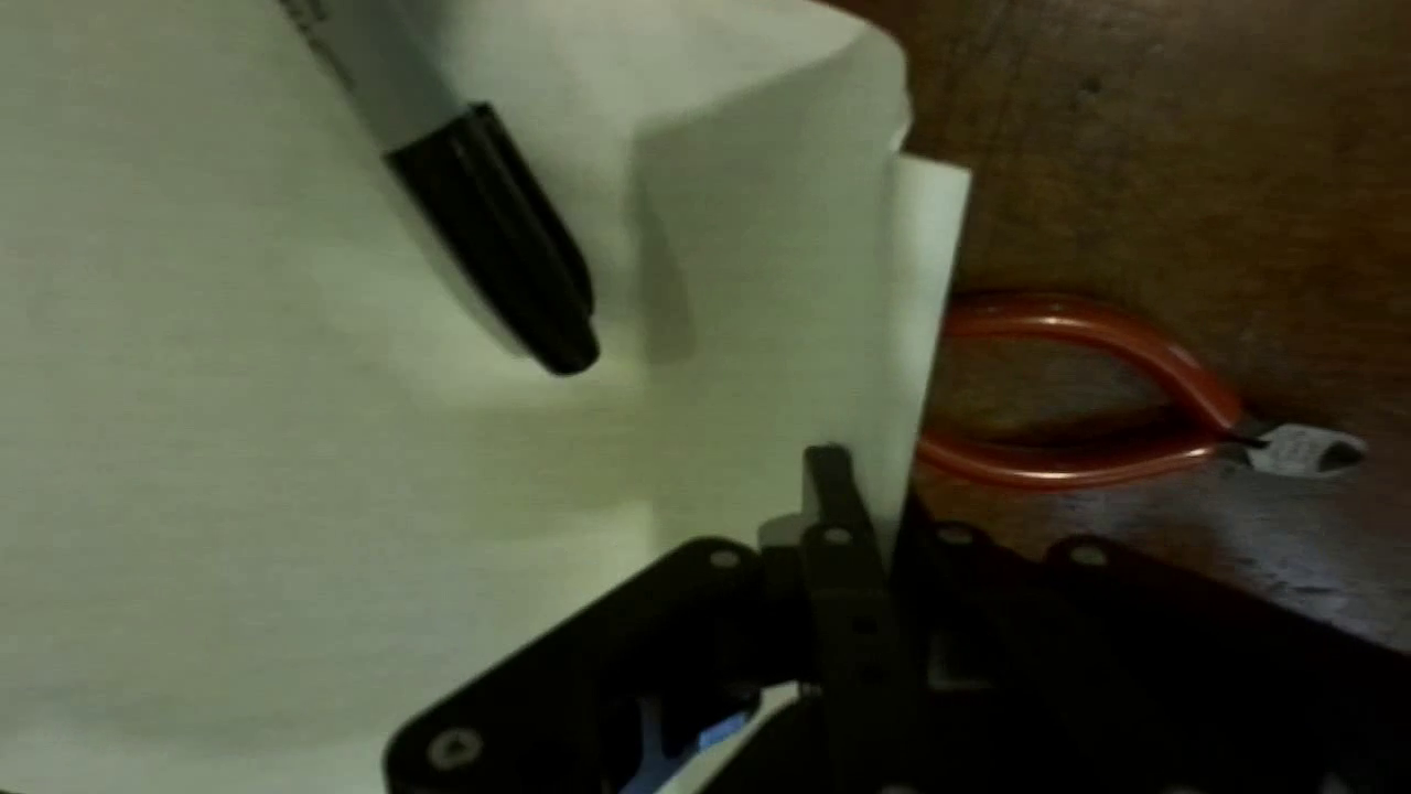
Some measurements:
- wondering how long the black cap is
No need to be exact. Answer in a sentence.
- I'd put the black cap at 50 mm.
- Work out how far the black cap is from the camera's viewpoint. No need to be exact. Tell me briefly.
- 132 mm, roughly.
